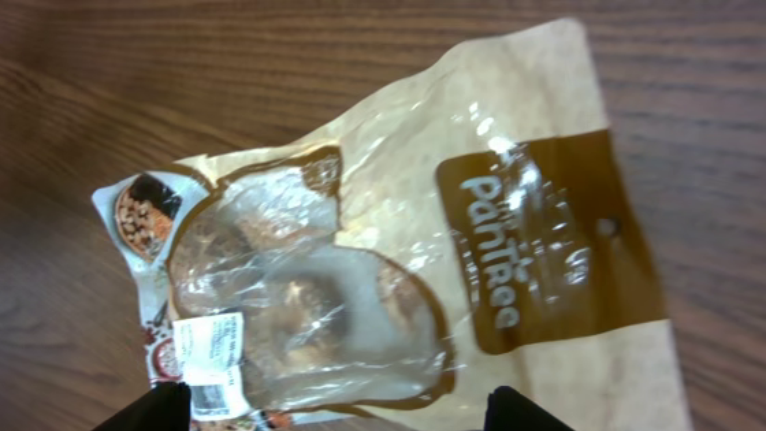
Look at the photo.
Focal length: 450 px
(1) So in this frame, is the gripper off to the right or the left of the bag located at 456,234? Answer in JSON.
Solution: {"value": "left"}
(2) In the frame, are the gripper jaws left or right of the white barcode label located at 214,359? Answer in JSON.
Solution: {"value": "right"}
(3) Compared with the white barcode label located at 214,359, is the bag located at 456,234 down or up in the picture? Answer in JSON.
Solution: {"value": "up"}
